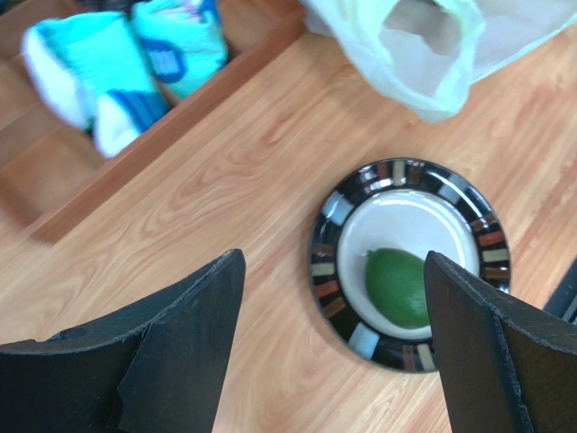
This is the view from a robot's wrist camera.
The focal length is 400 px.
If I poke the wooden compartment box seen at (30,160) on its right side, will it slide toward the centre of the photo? no
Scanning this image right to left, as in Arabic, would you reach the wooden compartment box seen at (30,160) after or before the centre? after
